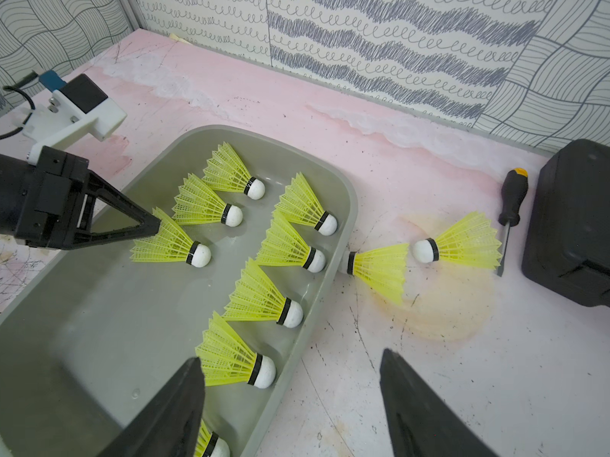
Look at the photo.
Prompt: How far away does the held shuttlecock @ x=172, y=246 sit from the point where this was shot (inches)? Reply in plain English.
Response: Its depth is about 11.1 inches.

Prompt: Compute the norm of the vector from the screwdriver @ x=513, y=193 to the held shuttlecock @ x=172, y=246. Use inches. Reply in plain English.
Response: 17.0 inches

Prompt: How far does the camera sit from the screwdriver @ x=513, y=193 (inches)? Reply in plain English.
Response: It's roughly 13.9 inches from the lens.

